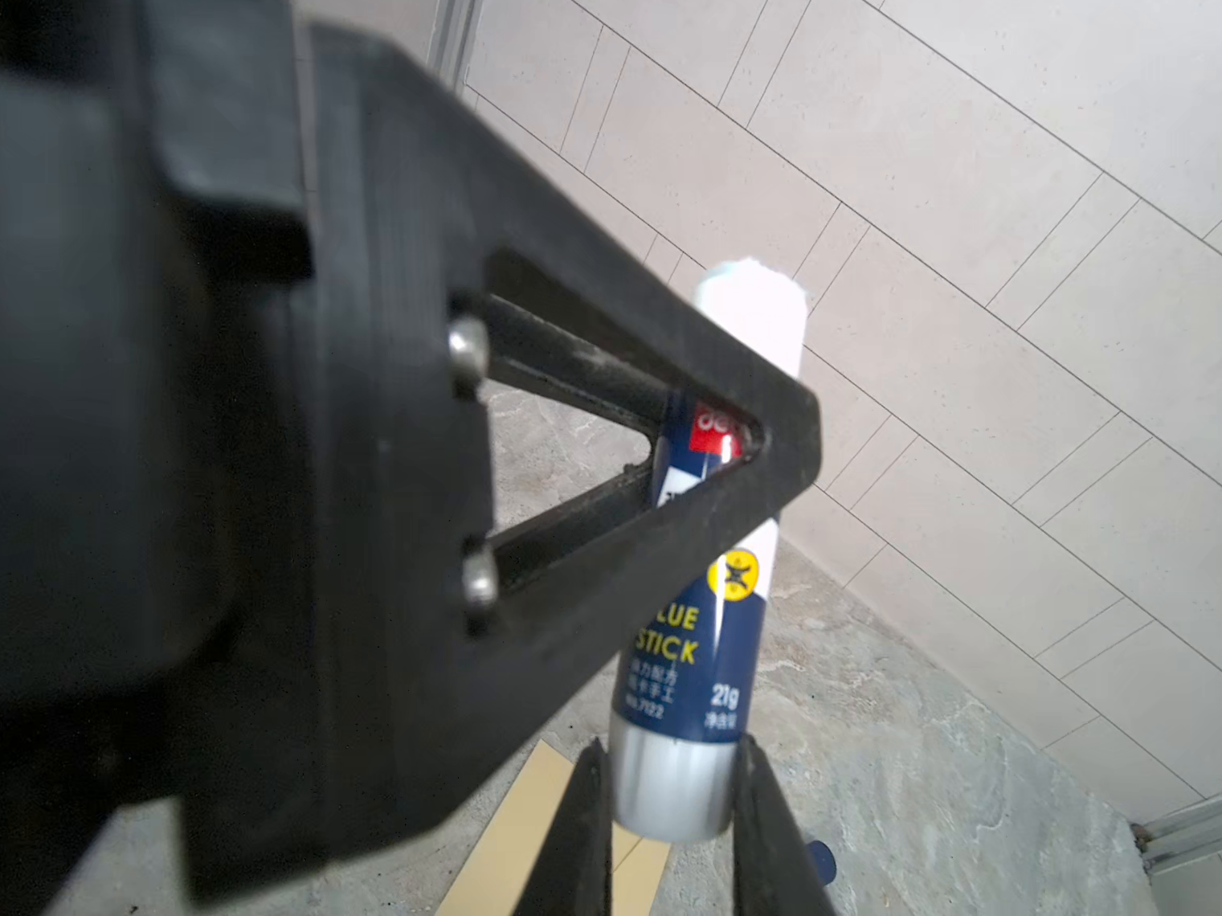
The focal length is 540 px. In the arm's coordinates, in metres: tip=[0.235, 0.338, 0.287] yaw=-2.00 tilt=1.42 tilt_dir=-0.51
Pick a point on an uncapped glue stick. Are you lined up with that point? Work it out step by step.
Uncapped glue stick: pixel (695, 645)
Spot straight below the gripper: (667, 782)
Gap right in the picture ≈ -0.005 m (as if seen from straight overhead; perspective puts the point's pixel right of the landing spot)
Gap up in the picture ≈ 0.011 m
Picture right, in the arm's axes = (cos(yaw), sin(yaw)) = (cos(-2.00), sin(-2.00)) = (-0.416, -0.909)
Picture up, in the arm's axes = (-sin(yaw), cos(yaw)) = (0.909, -0.416)
Move = gap right × picture right + gap up × picture up = -0.005 × (-0.416, -0.909) + 0.011 × (0.909, -0.416) = (0.012, 0.000) m
Goal = tip + move = (0.235, 0.338) + (0.012, 0.000) = (0.247, 0.338) m
Length of the move = √(0.012² + 0.000²) = 0.012 m
Lined up (within 0.02 m)? 0.012 < 0.02, so yes
